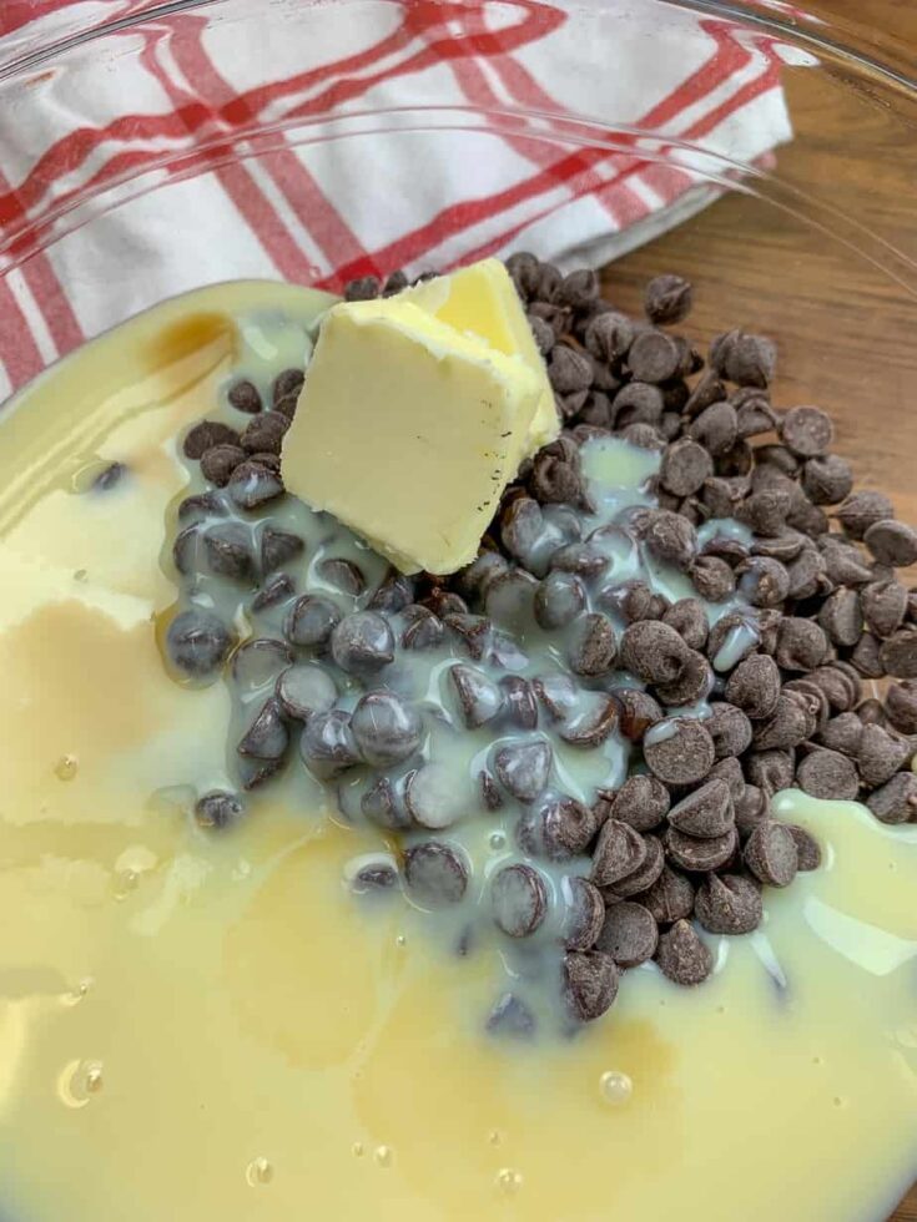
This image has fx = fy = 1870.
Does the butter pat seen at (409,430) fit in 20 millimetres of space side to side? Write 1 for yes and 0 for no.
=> 0
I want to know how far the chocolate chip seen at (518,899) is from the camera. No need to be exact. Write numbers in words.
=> Two hundred sixty-one millimetres
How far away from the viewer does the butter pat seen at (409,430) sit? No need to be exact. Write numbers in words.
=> Two hundred seventy-two millimetres
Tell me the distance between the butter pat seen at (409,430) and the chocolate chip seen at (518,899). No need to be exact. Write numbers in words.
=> Sixty-nine millimetres
